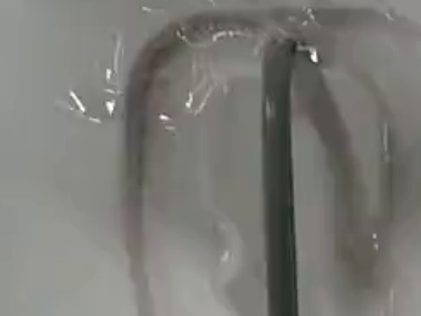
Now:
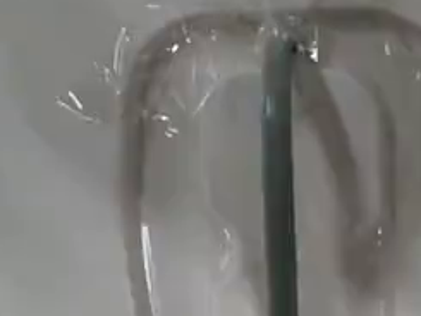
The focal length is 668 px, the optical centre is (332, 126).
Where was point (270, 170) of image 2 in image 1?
moved
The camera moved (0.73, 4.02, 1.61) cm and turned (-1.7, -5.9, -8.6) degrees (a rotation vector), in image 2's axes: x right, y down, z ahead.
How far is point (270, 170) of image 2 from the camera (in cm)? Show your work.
In image 1: it moved, so can't triangulate
Estimated depth ≈ 17.5 cm
